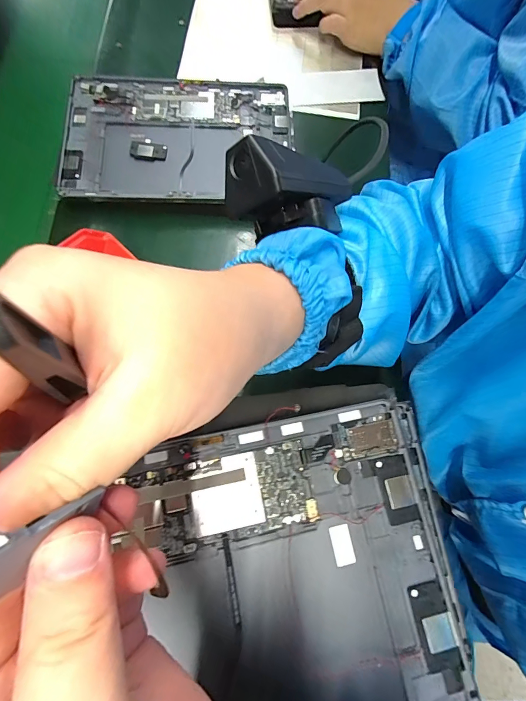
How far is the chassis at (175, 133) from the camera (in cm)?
39.2
